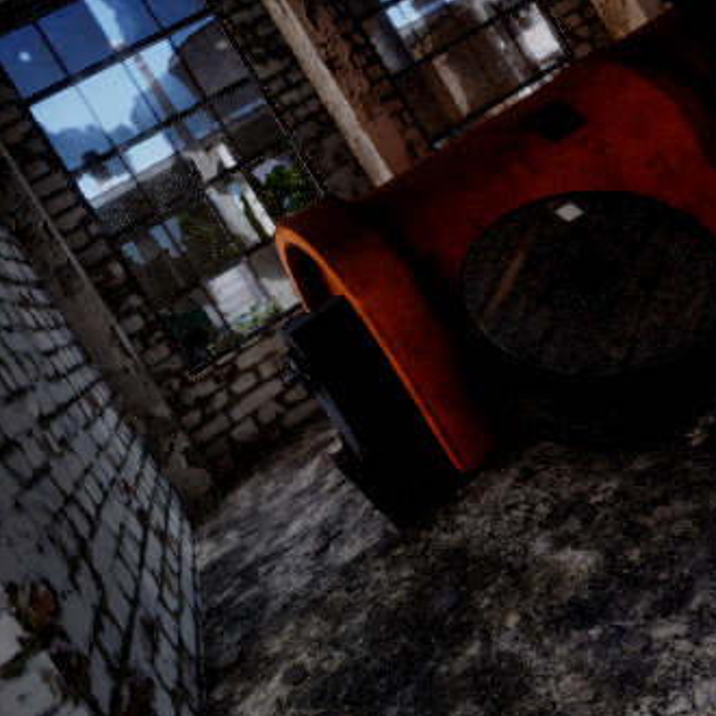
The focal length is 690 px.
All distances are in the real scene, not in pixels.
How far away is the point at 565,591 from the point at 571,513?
2.06 feet

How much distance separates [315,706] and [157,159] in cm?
2440

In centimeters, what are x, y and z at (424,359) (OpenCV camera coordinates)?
(46, -3, 498)

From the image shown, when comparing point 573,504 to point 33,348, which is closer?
point 573,504

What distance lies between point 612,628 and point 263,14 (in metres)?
8.61

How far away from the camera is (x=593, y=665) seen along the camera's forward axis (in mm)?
3158

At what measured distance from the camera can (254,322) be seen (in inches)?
1494

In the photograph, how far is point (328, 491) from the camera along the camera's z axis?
683 centimetres

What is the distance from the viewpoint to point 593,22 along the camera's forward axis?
10.2 m

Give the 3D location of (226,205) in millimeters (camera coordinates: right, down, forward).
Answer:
(-3417, -4049, 17516)

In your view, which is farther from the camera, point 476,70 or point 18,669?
point 476,70

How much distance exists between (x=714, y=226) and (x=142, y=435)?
635cm

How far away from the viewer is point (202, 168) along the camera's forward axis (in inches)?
682

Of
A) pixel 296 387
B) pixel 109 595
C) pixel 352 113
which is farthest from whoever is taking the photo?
pixel 296 387

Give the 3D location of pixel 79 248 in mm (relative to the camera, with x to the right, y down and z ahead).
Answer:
(-3567, -1444, 8672)

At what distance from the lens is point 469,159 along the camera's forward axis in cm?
562

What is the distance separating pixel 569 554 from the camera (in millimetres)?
3918

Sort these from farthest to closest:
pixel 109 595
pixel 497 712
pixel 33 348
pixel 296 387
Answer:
pixel 296 387 > pixel 33 348 > pixel 109 595 > pixel 497 712

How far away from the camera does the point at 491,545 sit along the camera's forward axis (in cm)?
440

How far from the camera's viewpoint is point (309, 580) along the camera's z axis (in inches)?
212

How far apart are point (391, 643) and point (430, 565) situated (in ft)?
1.96

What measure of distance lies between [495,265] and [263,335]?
5290 mm

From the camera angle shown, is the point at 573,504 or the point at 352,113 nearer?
the point at 573,504
